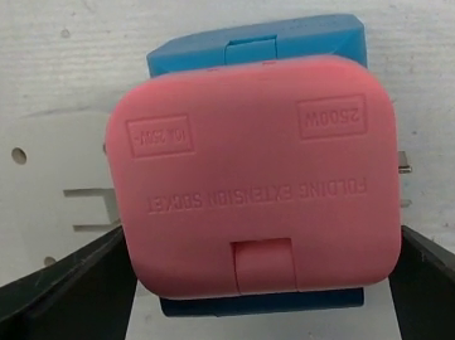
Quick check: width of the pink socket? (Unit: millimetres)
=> 60
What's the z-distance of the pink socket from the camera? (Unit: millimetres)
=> 103
